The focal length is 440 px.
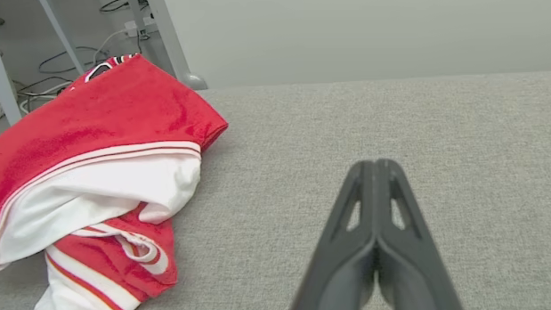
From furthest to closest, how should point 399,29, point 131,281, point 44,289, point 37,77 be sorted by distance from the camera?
point 37,77 > point 399,29 > point 44,289 > point 131,281

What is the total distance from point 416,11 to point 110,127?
46.6cm

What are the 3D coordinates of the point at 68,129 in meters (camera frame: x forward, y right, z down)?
(0.326, -0.139, -0.018)

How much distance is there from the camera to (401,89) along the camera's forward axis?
428mm

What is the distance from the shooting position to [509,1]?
0.56 metres

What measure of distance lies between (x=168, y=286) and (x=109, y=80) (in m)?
0.17

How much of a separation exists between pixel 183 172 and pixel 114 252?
2.89 inches

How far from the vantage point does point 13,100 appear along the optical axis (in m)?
1.14

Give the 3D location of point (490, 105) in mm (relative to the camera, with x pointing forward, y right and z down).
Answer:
(366, 194, -45)

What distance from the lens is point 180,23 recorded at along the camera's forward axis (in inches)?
29.21

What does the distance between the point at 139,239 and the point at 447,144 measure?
0.750 ft

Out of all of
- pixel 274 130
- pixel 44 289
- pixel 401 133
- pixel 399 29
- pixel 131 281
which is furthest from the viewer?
pixel 399 29

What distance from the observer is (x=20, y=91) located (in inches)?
57.61

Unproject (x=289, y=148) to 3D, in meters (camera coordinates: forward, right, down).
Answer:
(0.370, 0.012, -0.006)

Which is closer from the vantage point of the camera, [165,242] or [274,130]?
[165,242]

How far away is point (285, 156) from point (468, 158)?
0.15 meters

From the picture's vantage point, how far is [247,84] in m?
0.78

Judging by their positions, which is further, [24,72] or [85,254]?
[24,72]

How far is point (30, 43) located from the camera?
1834mm

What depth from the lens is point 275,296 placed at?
10.32 inches

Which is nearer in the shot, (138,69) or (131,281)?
(131,281)

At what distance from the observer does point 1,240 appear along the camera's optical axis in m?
0.29

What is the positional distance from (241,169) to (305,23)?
15.27 inches
